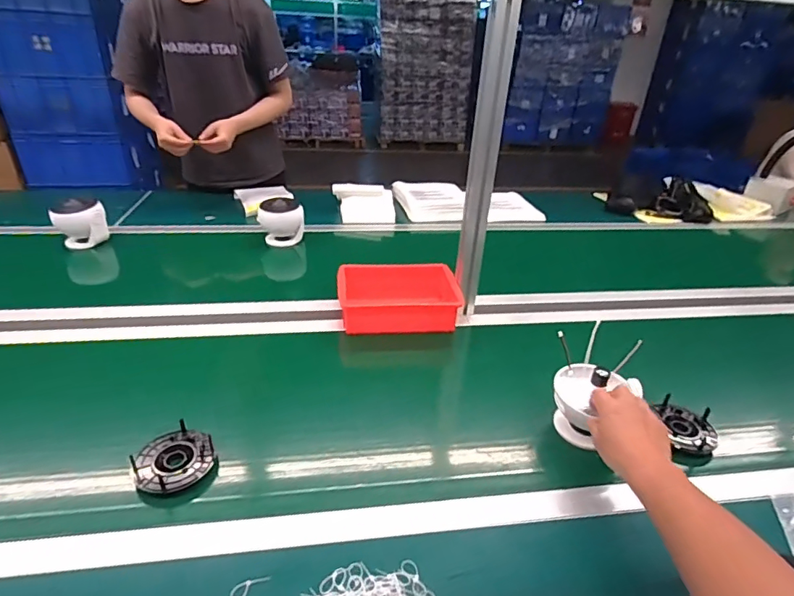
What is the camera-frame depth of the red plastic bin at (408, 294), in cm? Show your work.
Edges: (337, 298), (463, 297)
Actual span across the line of sight ≈ 26.5 cm
Span in the image = √((463 - 337)² + (298 - 297)²) = 126 px
Focal length ≈ 470 px
Depth = focal length × actual span / span in the image = 470 × 26.5 / 126 = 98.8 cm
